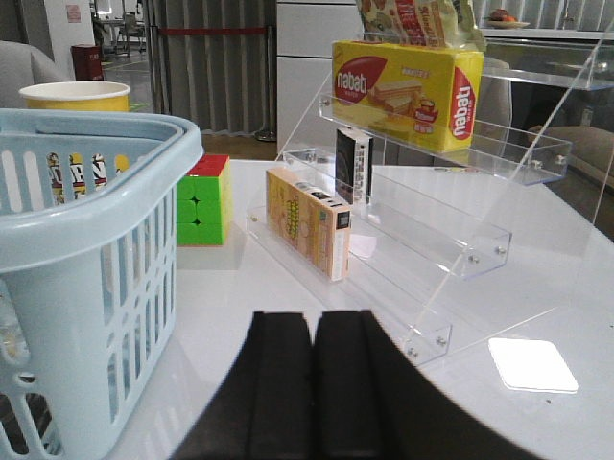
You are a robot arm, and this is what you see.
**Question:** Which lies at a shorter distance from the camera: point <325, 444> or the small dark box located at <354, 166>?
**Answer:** Point <325, 444>

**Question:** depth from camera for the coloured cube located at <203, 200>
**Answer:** 558 millimetres

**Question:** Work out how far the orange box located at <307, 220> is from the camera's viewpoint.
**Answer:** 518 millimetres

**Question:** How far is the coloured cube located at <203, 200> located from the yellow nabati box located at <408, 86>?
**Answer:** 262 millimetres

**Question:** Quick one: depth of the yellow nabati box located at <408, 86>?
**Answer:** 474 millimetres

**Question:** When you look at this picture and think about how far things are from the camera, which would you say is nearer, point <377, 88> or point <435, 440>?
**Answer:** Point <435, 440>

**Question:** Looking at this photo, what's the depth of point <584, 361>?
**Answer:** 406 millimetres

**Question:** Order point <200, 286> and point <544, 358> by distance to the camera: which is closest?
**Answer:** Point <544, 358>

